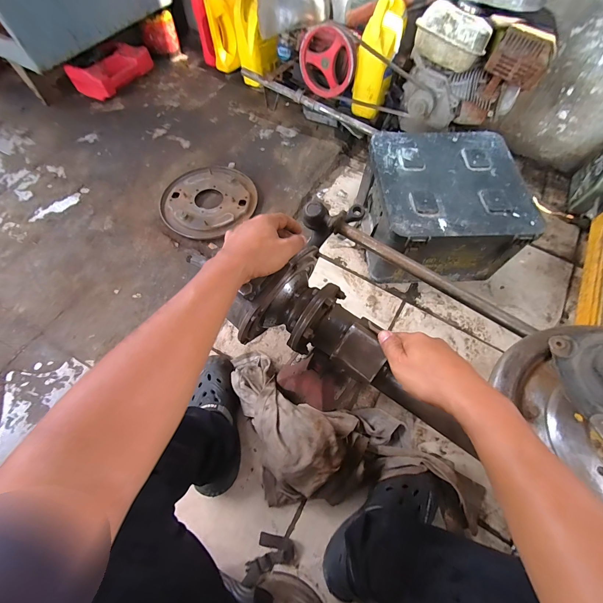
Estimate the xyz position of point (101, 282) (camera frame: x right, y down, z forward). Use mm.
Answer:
(-532, -50, 775)

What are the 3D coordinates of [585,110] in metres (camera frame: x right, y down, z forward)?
(0.859, -0.580, 0.882)

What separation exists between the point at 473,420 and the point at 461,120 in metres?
0.949

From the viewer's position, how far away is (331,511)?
600 mm

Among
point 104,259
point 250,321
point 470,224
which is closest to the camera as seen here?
point 250,321

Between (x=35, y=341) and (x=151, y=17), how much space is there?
1.157 meters

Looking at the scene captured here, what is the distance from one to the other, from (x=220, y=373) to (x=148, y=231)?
1.677 feet

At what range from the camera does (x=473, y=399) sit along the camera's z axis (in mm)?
258

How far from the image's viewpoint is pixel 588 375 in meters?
0.337

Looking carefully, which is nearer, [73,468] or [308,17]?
[73,468]

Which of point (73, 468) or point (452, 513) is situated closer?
point (73, 468)

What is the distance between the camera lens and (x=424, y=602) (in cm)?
27.7

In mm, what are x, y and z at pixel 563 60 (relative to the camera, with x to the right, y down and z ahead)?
(740, -681, 822)

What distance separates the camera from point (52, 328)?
731 mm

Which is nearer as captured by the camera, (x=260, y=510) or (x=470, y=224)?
(x=260, y=510)

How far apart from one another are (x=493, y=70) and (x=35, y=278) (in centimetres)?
129.6

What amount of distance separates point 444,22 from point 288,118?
0.553 m

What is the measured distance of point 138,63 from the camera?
1.068 m

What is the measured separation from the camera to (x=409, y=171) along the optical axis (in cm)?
74.5

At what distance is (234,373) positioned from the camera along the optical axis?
0.663 metres

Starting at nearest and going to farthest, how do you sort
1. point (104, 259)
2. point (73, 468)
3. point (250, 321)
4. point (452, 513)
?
point (73, 468)
point (250, 321)
point (452, 513)
point (104, 259)

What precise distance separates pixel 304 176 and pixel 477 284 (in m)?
0.642

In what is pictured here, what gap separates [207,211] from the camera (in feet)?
2.979
